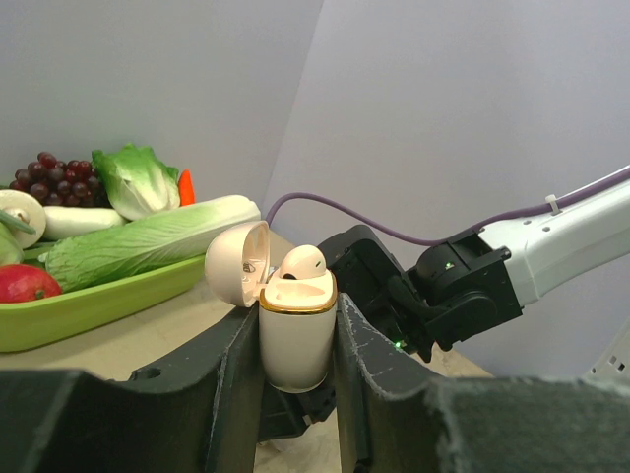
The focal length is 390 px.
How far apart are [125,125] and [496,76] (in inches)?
25.87

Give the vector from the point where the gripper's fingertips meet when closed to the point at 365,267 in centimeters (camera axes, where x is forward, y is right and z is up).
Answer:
(15.4, 4.3, 0.3)

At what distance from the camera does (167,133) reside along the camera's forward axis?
71.9cm

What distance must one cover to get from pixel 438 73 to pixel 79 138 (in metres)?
0.647

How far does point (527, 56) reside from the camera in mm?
651

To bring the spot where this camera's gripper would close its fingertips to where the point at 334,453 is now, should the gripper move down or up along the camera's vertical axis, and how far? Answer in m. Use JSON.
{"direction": "down", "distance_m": 0.217}

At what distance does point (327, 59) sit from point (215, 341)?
898 millimetres

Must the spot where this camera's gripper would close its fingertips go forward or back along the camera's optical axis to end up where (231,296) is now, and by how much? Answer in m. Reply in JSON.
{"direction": "back", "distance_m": 0.040}

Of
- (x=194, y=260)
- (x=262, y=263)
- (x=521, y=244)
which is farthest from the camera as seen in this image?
(x=194, y=260)

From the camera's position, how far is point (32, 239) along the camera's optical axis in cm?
49.3

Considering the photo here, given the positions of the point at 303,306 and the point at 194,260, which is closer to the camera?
the point at 303,306

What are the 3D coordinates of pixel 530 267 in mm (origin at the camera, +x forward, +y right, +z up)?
(295, 162, -22)

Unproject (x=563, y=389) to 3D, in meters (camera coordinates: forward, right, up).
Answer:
(0.033, 0.021, -0.013)

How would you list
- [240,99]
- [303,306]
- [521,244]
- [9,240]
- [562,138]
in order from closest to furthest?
[303,306] → [521,244] → [9,240] → [562,138] → [240,99]

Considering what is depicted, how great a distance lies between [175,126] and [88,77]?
173 millimetres

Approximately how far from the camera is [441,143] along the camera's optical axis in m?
0.751

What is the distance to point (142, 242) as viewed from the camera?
1.602 feet

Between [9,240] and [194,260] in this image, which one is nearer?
[9,240]

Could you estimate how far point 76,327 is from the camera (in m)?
0.440

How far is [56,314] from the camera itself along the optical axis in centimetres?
40.0

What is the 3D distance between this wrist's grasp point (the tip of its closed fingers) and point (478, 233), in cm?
23.4

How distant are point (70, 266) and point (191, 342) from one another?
0.435 meters

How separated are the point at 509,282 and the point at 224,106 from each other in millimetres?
680

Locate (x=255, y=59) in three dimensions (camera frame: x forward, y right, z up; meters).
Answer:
(0.796, -0.137, 0.375)

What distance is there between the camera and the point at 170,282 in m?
0.532

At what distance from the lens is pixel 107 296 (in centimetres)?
44.0

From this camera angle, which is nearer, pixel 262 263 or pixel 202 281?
pixel 262 263
